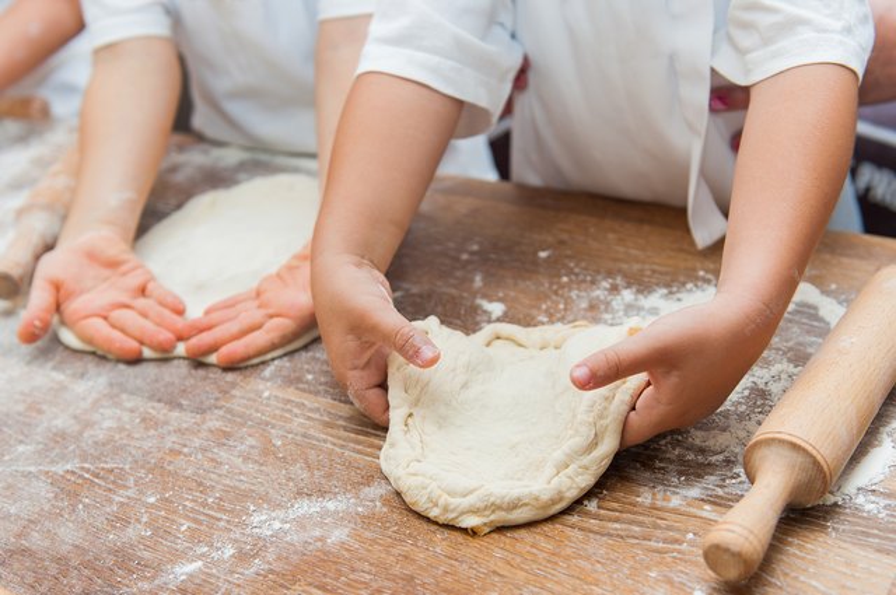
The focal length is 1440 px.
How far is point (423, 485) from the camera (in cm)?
85.0
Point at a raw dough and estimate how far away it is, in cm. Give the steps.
Position in the image: (503, 423)
Endpoints: (382, 468), (643, 375)
Apparent size = √((643 - 382)² + (468 - 375)²) = 277 px
Physical size ≈ 17.0 cm
Distance from the camera = focal length × physical size / apparent size = 1440 × 17.0 / 277 = 88.4 cm
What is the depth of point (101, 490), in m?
0.92
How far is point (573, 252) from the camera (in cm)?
110.9
